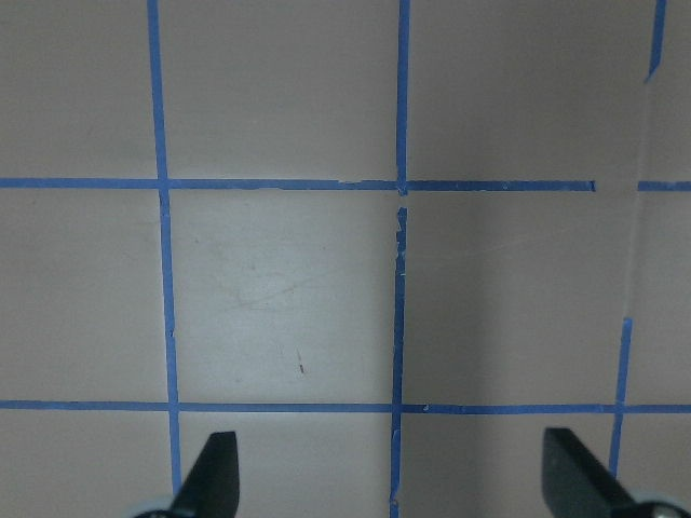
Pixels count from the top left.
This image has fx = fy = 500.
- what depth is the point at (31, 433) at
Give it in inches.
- 21.6 in
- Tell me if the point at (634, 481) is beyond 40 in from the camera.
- nope
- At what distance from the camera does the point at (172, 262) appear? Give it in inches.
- 20.4 in
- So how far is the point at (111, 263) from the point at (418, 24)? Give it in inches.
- 15.3 in
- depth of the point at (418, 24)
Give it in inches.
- 18.8 in
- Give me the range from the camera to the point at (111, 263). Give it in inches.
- 20.4 in
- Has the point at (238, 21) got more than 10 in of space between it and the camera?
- yep
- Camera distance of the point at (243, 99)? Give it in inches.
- 19.3 in
